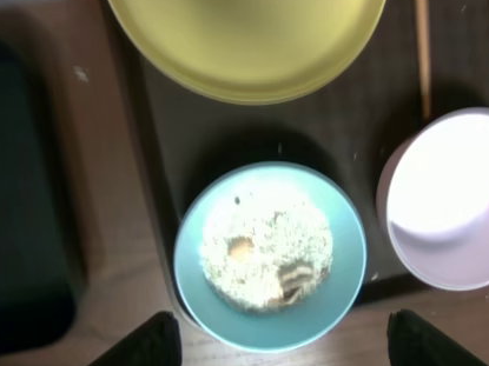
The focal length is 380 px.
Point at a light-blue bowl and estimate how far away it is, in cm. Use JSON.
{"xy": [279, 331], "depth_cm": 25.8}
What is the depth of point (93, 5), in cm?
24.4
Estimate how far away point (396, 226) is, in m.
0.289
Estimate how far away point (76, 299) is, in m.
0.263
